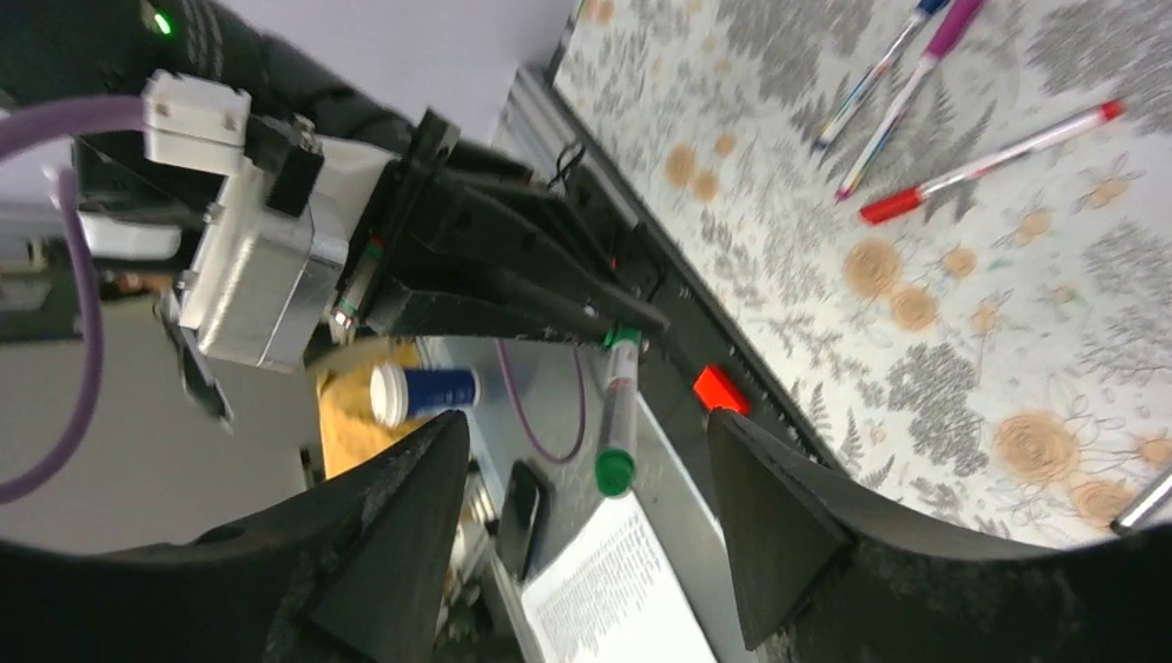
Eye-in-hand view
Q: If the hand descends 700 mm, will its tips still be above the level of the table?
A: Nope.
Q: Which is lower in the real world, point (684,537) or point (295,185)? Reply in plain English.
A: It's point (684,537).
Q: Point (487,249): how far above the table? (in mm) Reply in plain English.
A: It's 308 mm up.
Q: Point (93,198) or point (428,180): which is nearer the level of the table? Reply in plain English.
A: Point (428,180) is lower.
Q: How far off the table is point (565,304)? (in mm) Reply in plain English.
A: It's 265 mm up.
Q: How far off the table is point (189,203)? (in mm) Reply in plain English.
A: It's 390 mm up.
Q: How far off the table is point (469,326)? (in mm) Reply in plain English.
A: It's 306 mm up.
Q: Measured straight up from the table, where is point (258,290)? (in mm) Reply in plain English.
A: Its height is 382 mm.
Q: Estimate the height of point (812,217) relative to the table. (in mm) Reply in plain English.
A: It's 0 mm up.
